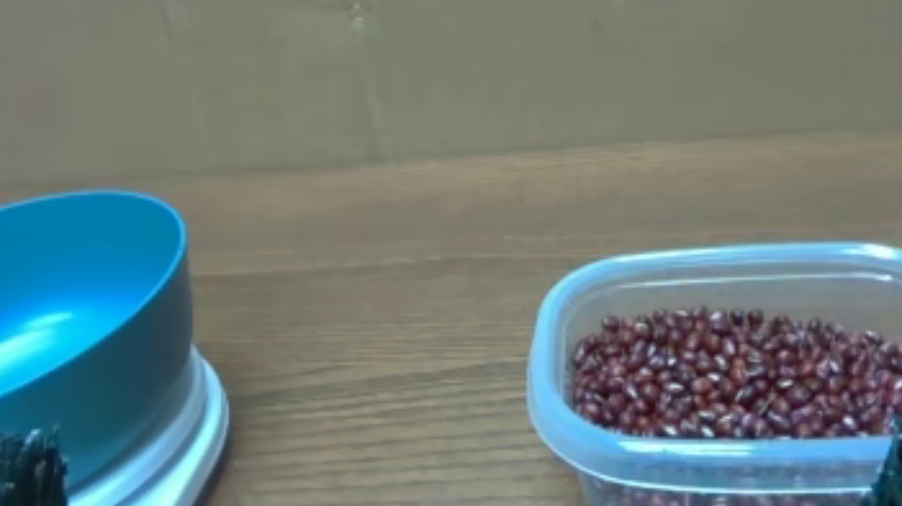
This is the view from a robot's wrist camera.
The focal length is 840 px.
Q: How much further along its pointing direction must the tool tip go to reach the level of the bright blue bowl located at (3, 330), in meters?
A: Approx. 0.257 meters.
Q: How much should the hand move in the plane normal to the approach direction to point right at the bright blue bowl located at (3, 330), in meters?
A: The gripper should go 0.227 meters left and 0.162 meters down.
